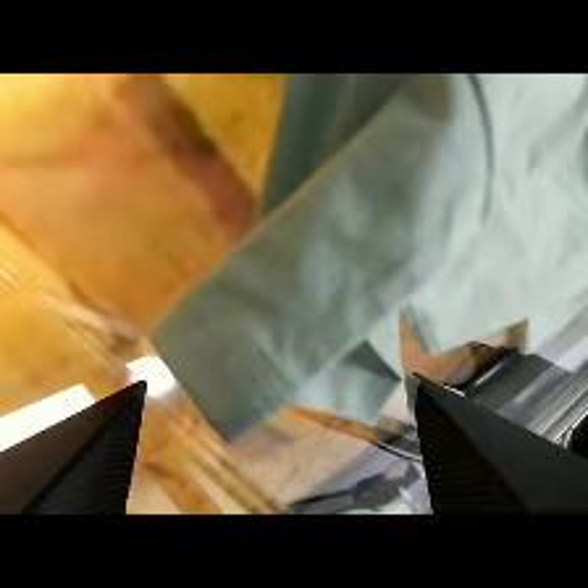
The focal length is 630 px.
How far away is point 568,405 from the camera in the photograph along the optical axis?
631 mm

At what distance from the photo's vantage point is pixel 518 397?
507mm

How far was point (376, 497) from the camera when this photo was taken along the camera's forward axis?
410 mm

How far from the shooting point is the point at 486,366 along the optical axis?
18.86 inches

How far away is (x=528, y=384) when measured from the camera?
51.6 cm

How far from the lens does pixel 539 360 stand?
52.7 cm

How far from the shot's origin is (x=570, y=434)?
63.2 centimetres

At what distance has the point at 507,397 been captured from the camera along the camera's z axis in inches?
19.54
